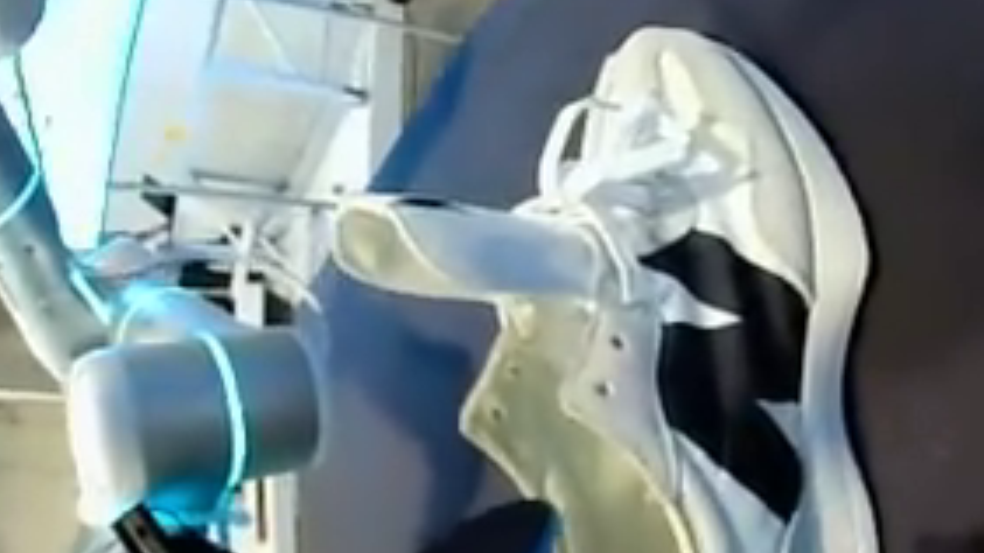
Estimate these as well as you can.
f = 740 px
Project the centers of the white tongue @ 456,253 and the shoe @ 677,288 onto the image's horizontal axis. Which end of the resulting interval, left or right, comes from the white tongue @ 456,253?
left
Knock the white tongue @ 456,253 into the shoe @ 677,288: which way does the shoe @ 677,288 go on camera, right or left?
right
